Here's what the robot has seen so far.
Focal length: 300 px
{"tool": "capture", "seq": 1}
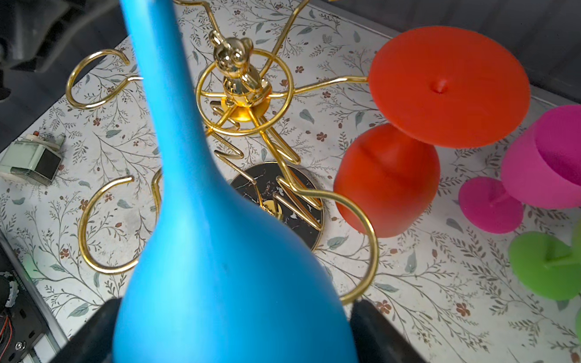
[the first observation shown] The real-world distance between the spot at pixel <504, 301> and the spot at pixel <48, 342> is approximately 610 millimetres.
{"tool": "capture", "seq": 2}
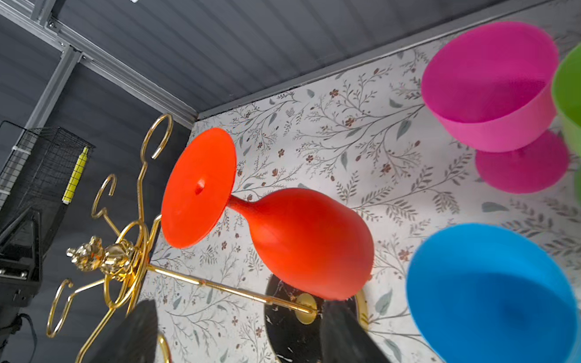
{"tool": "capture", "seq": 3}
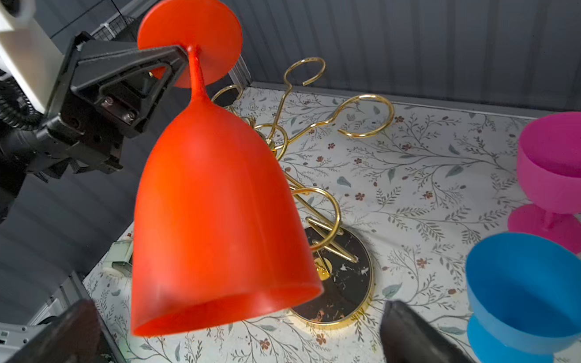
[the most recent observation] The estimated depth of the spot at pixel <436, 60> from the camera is 620 millimetres.
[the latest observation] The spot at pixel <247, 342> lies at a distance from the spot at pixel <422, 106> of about 545 millimetres.
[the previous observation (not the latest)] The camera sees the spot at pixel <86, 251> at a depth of 212 millimetres.
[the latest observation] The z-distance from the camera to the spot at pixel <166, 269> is 101 millimetres.
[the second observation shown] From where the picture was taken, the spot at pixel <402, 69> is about 496 millimetres away.
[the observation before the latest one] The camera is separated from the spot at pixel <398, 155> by 455 millimetres.
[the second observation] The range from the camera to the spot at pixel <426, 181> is 420 millimetres.
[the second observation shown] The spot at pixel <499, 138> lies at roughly 261 millimetres from the camera.
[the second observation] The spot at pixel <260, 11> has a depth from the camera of 519 millimetres.
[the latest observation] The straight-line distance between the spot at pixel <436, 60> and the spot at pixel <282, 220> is 626 millimetres.
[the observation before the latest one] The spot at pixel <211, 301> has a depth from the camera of 582 millimetres.
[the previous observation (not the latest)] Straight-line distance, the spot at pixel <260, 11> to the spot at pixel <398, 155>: 335 millimetres.
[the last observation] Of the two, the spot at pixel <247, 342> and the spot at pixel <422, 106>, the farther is the spot at pixel <422, 106>.
